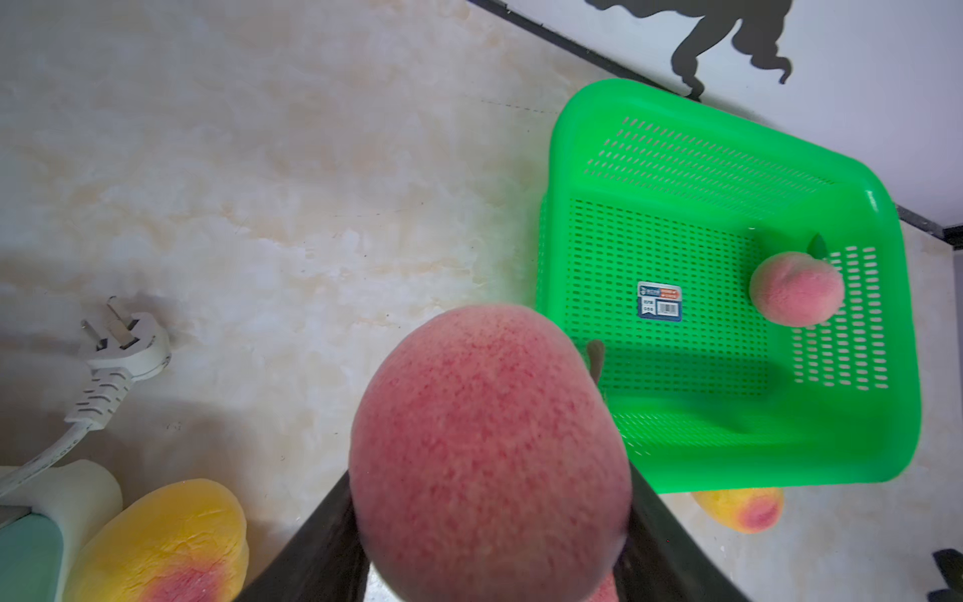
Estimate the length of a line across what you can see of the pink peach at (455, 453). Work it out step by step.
True span ≈ 5.8 cm
Edge pixels: (349, 453), (625, 453)
Apparent span = 625 - 349 = 276 px
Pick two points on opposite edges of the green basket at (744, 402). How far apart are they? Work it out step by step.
True span ≈ 25.9 cm
Edge pixels: (716, 110), (735, 488)
Apparent span = √((735 - 716)² + (488 - 110)²) = 378 px
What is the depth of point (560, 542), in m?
0.060
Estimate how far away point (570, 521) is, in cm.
6.1
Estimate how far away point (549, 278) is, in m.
0.205
